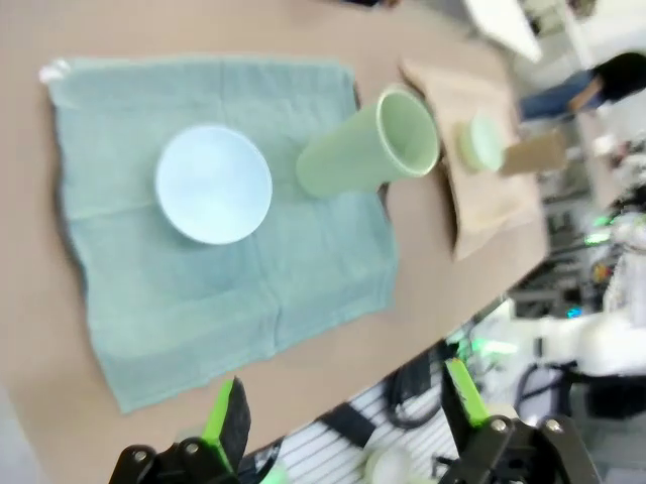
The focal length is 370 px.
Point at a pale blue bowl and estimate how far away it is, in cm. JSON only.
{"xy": [214, 184], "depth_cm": 35.6}
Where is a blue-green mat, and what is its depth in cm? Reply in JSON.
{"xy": [202, 293], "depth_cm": 37.4}
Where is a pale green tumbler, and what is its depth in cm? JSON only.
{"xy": [368, 151], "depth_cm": 33.8}
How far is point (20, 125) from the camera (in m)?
0.260
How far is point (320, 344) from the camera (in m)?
0.493
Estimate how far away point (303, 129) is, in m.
0.466
